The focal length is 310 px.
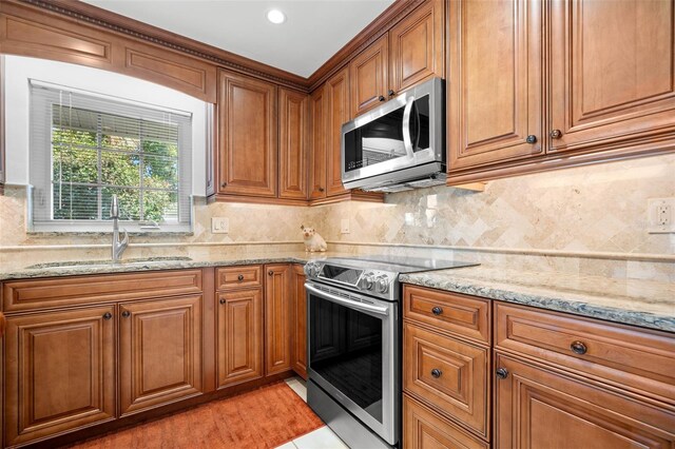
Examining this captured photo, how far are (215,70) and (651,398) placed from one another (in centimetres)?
282

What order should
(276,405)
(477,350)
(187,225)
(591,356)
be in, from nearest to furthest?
(591,356) → (477,350) → (276,405) → (187,225)

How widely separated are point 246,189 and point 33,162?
1317 mm

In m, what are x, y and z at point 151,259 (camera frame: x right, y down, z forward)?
(-1.32, 0.25, 2.24)

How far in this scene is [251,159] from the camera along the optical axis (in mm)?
2502

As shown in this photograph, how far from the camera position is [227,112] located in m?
2.39

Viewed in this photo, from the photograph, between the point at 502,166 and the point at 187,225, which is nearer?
the point at 502,166

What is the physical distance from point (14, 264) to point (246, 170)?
4.89 feet

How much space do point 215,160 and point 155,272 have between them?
3.05 feet

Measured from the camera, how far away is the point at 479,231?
69.9 inches

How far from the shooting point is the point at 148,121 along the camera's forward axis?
2.43 m

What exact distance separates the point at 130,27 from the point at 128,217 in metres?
1.27

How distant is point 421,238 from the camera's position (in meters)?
2.11

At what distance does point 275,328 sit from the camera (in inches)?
91.0

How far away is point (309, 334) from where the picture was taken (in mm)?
2035

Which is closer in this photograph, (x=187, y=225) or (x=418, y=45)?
(x=418, y=45)

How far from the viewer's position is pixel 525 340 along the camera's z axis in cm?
101

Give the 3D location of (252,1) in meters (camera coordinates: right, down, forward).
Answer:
(-0.49, -1.29, 1.82)

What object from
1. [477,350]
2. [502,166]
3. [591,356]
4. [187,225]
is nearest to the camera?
[591,356]

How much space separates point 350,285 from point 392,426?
65 cm

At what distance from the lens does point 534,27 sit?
1.25 m

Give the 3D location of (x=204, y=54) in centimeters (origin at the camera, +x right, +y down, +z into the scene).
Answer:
(-98, -125, 230)
